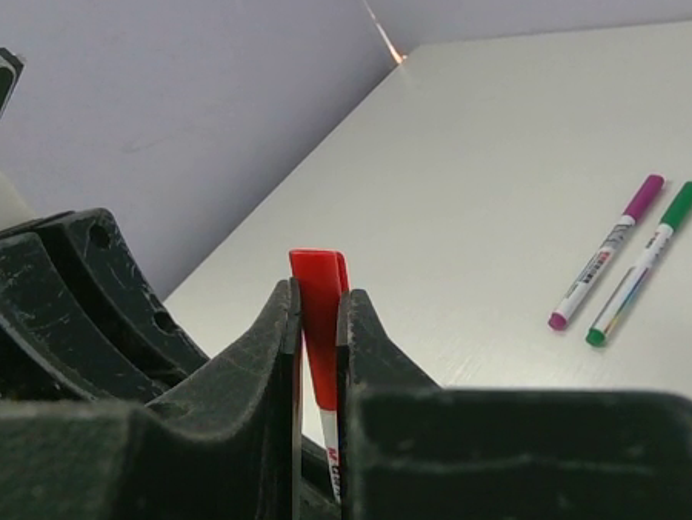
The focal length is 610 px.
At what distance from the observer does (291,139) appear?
829 millimetres

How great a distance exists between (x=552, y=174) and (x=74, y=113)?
510 millimetres

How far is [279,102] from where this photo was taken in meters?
0.81

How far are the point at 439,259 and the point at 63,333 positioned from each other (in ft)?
1.25

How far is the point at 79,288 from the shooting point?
0.563ft

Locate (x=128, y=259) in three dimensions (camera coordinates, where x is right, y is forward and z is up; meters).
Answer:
(-0.067, 0.187, 0.000)

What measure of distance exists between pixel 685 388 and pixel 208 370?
31.4 centimetres

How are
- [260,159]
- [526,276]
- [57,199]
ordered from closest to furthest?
[526,276] < [57,199] < [260,159]

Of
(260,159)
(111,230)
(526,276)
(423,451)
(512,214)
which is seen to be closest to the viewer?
(423,451)

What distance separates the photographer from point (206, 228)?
785 millimetres

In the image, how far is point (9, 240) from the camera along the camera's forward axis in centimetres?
15.5

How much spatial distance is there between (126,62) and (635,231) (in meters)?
0.56

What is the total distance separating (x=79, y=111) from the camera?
0.67m

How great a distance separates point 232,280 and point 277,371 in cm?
57.7

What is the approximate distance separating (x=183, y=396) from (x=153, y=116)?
2.259ft

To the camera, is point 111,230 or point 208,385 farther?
point 111,230

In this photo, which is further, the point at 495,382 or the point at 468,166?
the point at 468,166

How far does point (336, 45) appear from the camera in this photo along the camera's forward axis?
836 mm

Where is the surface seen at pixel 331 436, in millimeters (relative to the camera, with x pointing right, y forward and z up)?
(-4, 158, -45)

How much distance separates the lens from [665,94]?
1.625ft

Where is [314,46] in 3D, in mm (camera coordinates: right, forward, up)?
(-43, 817, 293)

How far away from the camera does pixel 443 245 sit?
51.7 cm

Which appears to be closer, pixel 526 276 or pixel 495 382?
pixel 495 382
